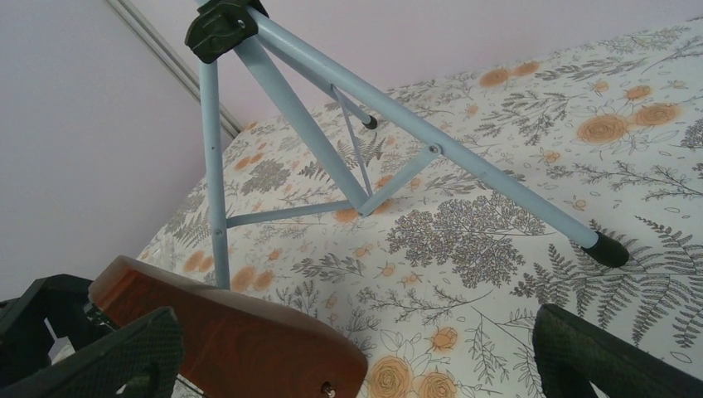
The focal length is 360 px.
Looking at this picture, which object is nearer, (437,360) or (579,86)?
(437,360)

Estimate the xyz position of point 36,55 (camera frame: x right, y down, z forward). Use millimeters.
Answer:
(-549, -254, 613)

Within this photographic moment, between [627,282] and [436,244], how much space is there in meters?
0.152

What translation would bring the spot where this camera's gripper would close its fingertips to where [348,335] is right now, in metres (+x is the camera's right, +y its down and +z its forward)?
(-0.006, 0.090, 0.237)

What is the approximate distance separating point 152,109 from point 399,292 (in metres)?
0.696

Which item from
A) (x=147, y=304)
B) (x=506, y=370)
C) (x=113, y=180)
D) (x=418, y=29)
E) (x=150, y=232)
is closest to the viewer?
(x=147, y=304)

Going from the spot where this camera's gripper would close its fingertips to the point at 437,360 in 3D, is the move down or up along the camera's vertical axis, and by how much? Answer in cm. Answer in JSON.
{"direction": "down", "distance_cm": 8.9}

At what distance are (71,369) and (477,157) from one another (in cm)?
23.1

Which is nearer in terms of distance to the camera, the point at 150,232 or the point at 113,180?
the point at 113,180

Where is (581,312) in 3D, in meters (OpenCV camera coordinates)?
(0.160, 0.077, 0.247)

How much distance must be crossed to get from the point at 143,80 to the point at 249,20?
64.7 cm

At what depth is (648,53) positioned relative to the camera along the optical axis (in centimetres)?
37.3

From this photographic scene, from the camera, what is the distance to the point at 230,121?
88.5 centimetres

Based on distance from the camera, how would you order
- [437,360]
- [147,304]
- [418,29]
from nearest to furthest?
[147,304] < [437,360] < [418,29]

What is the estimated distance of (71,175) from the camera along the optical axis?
0.650 metres

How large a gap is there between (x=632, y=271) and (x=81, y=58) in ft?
2.882

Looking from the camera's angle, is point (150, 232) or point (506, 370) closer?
point (506, 370)

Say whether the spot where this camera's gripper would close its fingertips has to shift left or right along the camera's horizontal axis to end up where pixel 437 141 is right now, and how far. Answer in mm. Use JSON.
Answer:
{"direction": "right", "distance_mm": 55}

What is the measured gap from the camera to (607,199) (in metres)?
0.291

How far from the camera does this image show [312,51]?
236 millimetres

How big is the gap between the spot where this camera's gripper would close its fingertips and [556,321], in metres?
0.048

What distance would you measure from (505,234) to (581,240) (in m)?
0.074

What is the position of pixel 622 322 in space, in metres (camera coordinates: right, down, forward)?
(0.177, 0.079, 0.231)

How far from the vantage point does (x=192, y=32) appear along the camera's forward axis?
23.9 cm

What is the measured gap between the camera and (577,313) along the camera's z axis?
248 mm

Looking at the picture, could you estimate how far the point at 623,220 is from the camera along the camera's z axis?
273mm

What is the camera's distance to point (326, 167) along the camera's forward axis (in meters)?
0.335
